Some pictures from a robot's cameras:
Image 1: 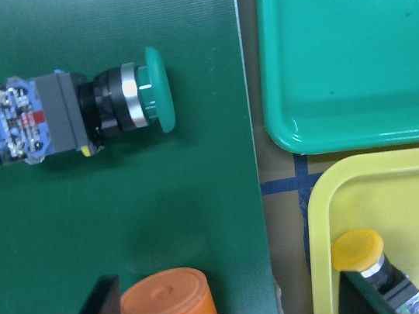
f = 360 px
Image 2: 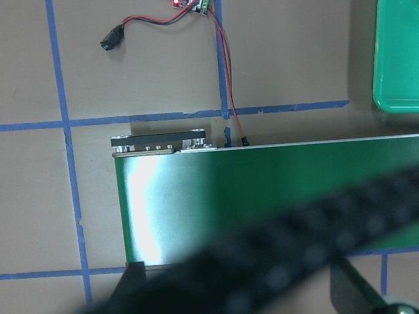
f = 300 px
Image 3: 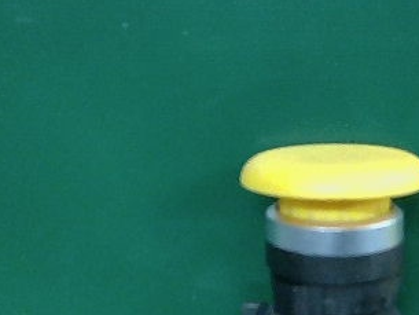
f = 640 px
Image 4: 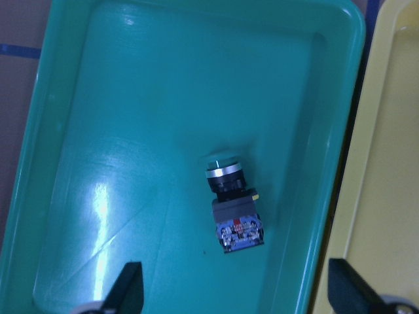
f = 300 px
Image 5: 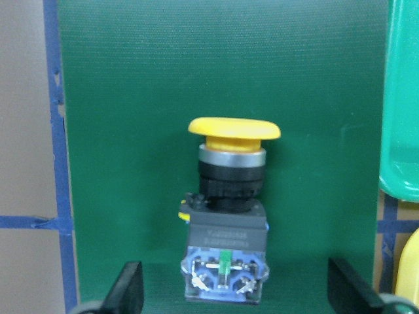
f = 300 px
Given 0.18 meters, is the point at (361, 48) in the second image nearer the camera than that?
no
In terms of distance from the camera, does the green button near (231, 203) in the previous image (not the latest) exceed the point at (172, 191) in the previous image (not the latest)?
no
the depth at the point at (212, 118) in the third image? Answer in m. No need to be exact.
0.15 meters
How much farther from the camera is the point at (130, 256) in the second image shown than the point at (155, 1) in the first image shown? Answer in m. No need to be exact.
0.24 meters
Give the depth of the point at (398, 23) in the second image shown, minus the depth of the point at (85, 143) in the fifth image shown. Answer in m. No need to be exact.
0.29 meters
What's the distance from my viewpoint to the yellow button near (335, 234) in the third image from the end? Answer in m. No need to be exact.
0.13 meters
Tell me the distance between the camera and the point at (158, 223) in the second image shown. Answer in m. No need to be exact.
0.40 meters
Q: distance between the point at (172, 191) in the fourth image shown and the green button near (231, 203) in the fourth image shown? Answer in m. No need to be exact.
0.06 meters
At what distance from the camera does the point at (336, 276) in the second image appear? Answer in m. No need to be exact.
0.14 meters
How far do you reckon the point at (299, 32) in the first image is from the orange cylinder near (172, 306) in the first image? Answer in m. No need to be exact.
0.19 meters
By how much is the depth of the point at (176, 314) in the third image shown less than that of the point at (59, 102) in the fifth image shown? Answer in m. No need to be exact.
0.06 meters
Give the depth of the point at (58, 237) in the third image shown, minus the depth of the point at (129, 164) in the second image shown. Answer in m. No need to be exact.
-0.24 meters
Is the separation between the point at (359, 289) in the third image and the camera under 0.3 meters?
yes
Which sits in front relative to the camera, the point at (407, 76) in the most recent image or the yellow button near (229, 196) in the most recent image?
the yellow button near (229, 196) in the most recent image
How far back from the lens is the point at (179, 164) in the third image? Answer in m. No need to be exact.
0.15 meters
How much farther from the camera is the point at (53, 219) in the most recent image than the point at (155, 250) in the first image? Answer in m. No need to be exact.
0.03 meters
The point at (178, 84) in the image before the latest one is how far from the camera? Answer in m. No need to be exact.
0.26 meters
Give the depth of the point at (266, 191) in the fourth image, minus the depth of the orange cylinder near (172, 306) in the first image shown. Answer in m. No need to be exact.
0.10 meters
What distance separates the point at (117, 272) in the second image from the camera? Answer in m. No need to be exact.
0.49 meters
